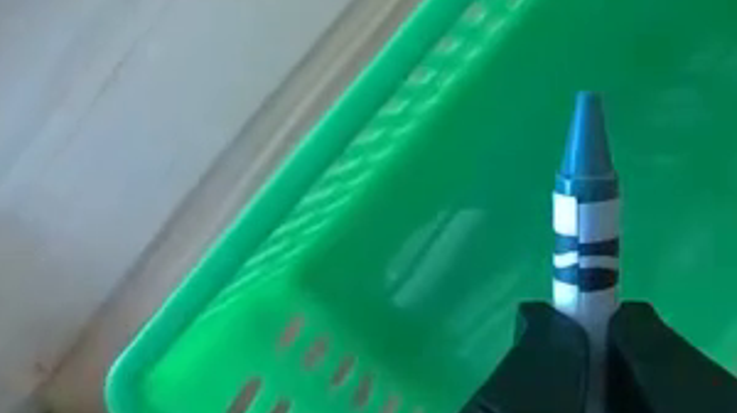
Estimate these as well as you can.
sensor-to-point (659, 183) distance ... 17 centimeters
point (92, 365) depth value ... 21 centimeters
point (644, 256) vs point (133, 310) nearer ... Point (644, 256)
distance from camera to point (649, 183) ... 17 centimeters
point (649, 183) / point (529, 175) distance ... 3 centimeters
